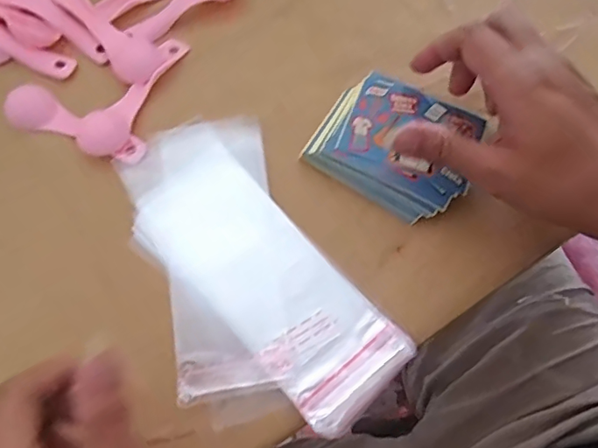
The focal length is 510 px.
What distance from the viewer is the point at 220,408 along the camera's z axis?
0.30m

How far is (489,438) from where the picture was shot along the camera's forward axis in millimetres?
441

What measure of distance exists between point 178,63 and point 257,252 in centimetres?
16.4

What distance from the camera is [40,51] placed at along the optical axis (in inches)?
15.16

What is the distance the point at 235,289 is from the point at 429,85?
0.20 meters

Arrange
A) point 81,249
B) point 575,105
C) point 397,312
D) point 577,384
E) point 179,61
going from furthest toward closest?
1. point 577,384
2. point 179,61
3. point 81,249
4. point 397,312
5. point 575,105

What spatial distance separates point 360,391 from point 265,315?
0.07 m

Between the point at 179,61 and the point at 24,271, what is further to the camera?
the point at 179,61

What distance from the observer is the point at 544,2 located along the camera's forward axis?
39.4 centimetres

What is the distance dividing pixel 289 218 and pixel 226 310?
73 mm

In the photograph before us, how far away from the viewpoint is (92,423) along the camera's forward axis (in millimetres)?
232

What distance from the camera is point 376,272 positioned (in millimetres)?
326

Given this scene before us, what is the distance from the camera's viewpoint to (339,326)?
1.026ft

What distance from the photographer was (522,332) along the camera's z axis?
495mm

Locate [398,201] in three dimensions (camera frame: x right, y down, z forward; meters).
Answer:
(0.066, -0.015, 0.335)

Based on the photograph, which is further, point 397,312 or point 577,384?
point 577,384

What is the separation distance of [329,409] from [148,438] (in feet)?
0.35

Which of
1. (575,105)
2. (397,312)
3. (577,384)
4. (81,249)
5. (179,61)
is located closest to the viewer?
(575,105)

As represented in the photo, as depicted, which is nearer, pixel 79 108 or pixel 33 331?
pixel 33 331

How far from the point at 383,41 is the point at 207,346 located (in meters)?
0.26

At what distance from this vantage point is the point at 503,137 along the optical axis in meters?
0.29

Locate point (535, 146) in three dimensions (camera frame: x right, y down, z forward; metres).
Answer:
(0.124, -0.041, 0.266)

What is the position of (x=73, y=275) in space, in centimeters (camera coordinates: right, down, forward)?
(-15.4, 3.5, 34.5)
